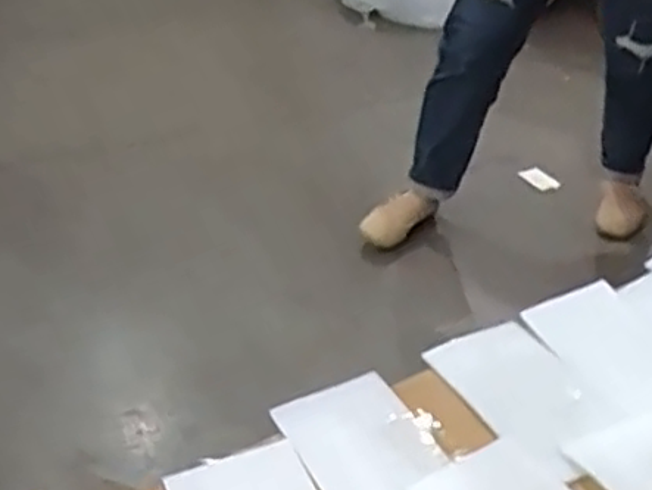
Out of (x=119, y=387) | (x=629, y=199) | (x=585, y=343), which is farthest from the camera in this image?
(x=629, y=199)

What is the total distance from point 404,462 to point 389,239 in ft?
4.333

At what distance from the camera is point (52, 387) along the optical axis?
1.657 meters

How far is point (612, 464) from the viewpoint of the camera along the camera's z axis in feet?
1.821

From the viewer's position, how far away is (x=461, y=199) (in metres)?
2.154

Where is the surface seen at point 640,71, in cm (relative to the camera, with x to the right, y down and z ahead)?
(60.2, -33.2, 172.9)

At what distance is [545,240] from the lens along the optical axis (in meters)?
2.092

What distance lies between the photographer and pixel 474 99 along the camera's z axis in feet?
5.718

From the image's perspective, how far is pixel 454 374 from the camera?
0.626m

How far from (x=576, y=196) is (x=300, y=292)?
28.20 inches

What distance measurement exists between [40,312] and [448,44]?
2.976 ft

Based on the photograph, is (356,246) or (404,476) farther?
(356,246)

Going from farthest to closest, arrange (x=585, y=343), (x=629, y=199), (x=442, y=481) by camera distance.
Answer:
1. (x=629, y=199)
2. (x=585, y=343)
3. (x=442, y=481)

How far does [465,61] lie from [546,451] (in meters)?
1.244

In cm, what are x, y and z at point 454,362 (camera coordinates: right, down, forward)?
(8.9, 8.1, 63.3)

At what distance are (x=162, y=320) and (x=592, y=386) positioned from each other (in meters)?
1.252

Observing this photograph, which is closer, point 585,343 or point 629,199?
point 585,343

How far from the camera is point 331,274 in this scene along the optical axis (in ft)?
6.040

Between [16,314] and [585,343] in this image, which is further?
[16,314]

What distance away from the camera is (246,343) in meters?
1.767

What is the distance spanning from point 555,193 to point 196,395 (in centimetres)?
96.0

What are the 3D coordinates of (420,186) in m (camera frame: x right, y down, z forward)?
(0.194, -0.121, 1.888)

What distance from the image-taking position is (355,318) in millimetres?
1822
